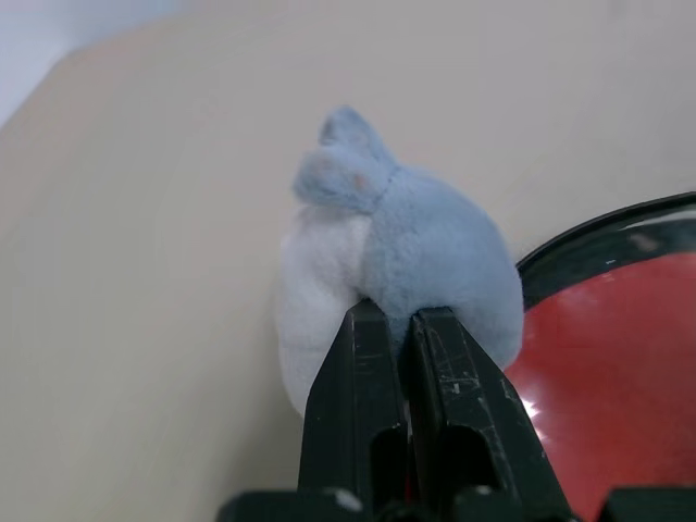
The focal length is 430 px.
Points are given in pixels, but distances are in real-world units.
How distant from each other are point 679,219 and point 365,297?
13.7 cm

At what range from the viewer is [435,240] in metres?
0.092

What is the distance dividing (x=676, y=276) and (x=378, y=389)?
0.448ft

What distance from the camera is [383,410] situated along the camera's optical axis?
61mm

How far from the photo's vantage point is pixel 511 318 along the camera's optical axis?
10.8 cm

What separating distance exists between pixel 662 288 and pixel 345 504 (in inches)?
5.74

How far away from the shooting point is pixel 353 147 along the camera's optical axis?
0.309 ft

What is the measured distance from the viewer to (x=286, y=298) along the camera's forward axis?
10.9cm

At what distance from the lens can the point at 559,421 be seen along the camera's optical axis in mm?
134

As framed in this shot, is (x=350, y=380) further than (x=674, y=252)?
No

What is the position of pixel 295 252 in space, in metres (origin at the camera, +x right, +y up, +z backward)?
(-0.013, 0.003, -0.105)

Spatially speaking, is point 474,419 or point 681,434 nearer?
point 474,419

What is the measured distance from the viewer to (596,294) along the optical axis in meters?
0.152

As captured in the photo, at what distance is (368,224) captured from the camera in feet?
0.308

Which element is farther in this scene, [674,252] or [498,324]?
[674,252]

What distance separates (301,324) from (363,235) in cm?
2.9

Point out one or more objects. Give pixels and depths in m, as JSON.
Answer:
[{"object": "pale plush wad", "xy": [404, 249], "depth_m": 0.090}]

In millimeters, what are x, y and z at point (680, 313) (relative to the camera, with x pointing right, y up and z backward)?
(109, -17, -139)
